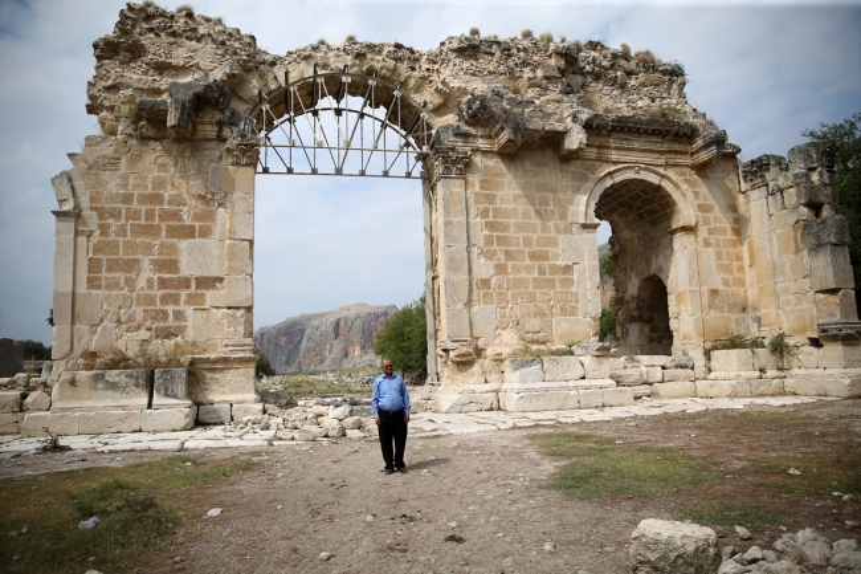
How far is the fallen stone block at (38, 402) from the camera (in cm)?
872.7
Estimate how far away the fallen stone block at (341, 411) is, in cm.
882.4
